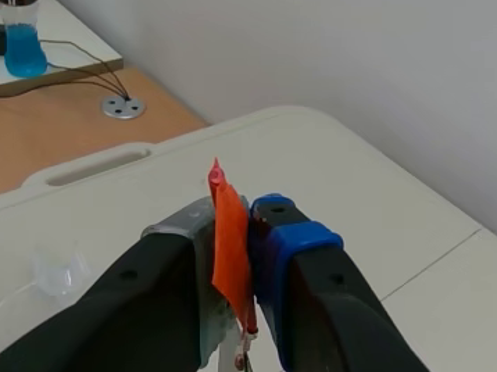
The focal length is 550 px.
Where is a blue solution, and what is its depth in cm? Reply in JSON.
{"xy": [25, 60], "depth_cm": 95.0}
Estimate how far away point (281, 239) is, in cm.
10.3
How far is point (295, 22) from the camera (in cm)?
72.8
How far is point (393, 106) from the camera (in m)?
0.67
